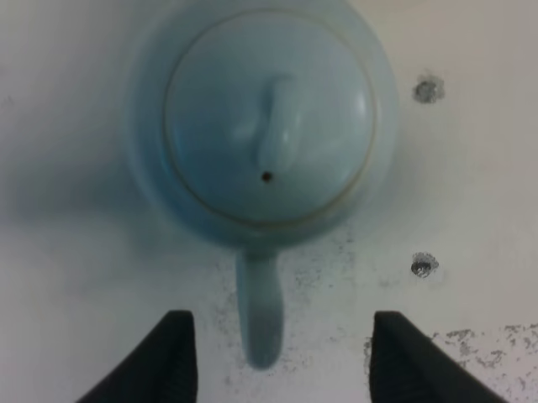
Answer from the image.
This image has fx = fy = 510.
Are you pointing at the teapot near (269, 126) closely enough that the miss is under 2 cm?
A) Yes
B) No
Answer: B)
